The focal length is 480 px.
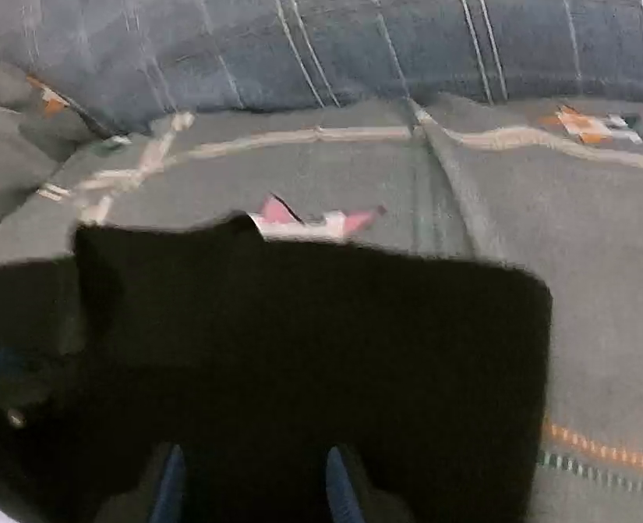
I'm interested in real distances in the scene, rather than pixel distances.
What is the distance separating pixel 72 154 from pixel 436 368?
50.2 cm

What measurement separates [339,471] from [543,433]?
76mm

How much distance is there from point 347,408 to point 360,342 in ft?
0.076

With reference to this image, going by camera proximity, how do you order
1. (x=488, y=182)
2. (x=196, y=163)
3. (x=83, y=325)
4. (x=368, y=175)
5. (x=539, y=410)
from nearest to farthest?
(x=539, y=410), (x=83, y=325), (x=488, y=182), (x=368, y=175), (x=196, y=163)

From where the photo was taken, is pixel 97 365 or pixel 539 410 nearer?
pixel 539 410

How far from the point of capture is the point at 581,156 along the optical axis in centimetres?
26.0

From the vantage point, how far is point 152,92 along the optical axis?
0.473m

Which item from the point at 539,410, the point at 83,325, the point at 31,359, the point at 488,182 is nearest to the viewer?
the point at 539,410

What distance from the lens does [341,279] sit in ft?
0.557

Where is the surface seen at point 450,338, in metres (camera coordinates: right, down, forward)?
(0.042, 0.024, 0.150)

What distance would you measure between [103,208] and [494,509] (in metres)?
0.332

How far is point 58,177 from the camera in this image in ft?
1.446

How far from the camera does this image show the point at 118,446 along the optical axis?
14.4 centimetres

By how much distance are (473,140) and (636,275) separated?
0.142 m

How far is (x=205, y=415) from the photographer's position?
147mm

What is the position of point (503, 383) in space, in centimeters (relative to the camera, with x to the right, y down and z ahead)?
(5.8, 3.6, 13.7)

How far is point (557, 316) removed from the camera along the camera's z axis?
0.173m

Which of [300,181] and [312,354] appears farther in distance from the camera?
[300,181]

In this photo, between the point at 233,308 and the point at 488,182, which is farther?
the point at 488,182

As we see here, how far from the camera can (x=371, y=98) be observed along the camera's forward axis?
1.390ft

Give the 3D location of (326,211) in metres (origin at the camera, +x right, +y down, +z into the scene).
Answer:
(0.003, -0.028, 0.262)

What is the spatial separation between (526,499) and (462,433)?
0.095 feet

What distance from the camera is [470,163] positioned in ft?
0.866
